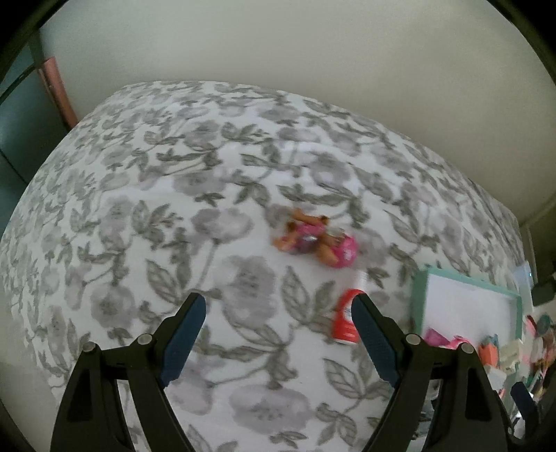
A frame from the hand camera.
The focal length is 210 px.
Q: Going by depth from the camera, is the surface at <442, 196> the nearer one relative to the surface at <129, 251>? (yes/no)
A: no
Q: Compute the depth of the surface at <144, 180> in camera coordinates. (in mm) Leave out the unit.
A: 253
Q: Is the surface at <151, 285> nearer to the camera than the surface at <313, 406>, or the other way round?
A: surface at <313, 406>
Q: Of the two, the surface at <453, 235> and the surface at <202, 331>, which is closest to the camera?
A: surface at <202, 331>
